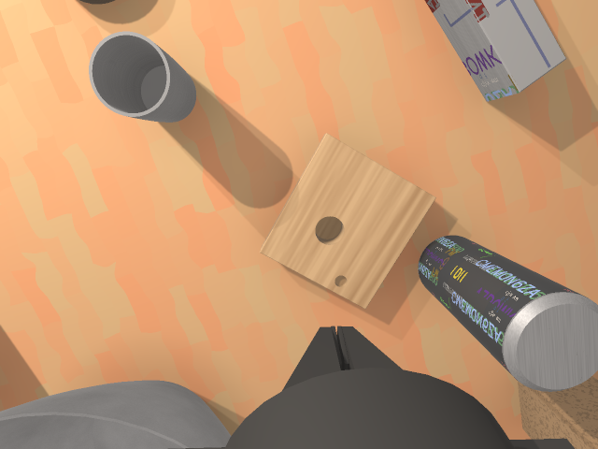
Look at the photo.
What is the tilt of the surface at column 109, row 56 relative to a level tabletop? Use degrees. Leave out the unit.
90

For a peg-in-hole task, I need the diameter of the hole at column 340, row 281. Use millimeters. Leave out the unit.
10

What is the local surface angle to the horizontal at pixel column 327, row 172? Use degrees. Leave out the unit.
0

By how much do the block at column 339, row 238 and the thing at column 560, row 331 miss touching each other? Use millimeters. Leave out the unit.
21

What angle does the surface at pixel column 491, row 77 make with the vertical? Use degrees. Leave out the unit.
0

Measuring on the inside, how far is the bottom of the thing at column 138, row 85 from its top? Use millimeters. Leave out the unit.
64

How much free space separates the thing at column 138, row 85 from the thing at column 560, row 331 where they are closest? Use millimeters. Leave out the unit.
213

